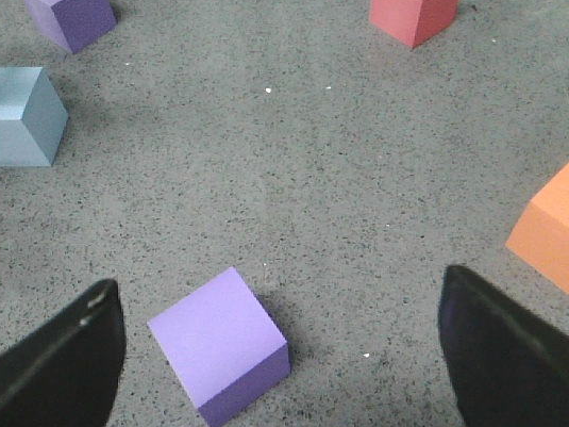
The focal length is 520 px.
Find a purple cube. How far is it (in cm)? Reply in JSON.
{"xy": [223, 346], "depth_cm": 29.9}
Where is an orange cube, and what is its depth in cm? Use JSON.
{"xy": [567, 231], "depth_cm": 33.6}
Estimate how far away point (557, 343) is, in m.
0.082
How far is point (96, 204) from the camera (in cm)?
43.3
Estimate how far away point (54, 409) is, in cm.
8.3
